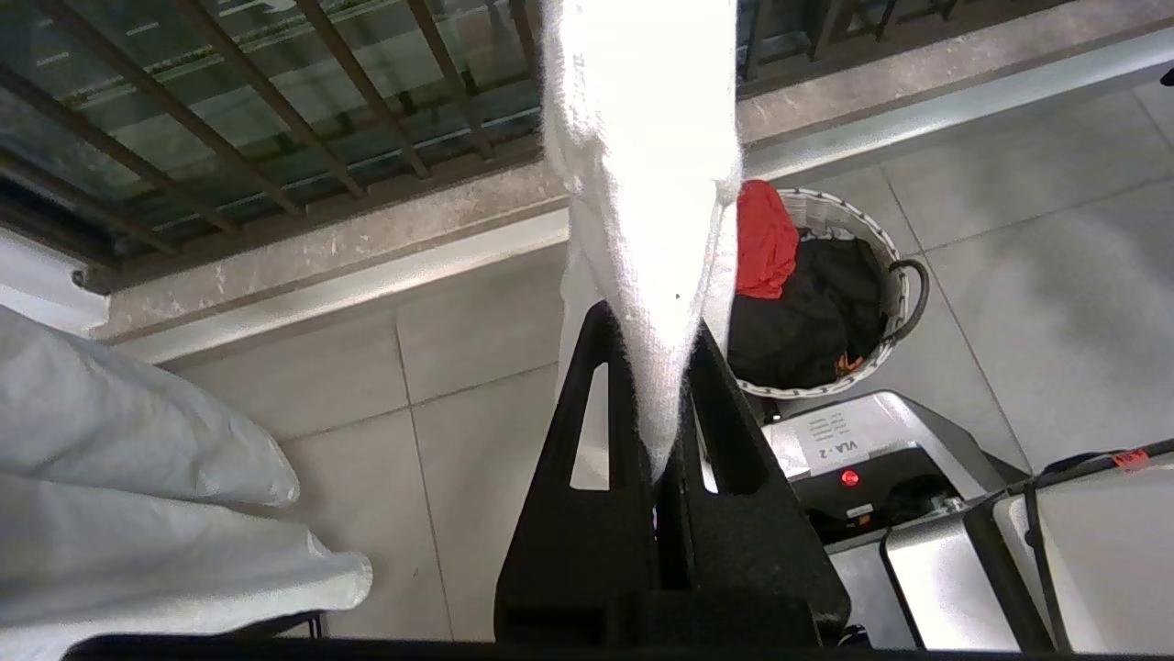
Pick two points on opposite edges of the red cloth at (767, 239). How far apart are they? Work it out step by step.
Real size ~ 18.9 cm
Edge pixels: (766, 299), (769, 183)
Size in the image = sqrt((769 - 766)**2 + (299 - 183)**2) = 116 px
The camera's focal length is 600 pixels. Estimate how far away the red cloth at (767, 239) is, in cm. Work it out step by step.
Depth = focal length * real size / size in the image = 600 * 18.9 / 116 = 97.8 cm
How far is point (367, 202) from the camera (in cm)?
115.2
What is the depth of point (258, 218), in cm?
115.2
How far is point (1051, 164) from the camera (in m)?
1.277
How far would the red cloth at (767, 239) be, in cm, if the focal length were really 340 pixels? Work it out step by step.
Depth = focal length * real size / size in the image = 340 * 18.9 / 116 = 55.4 cm
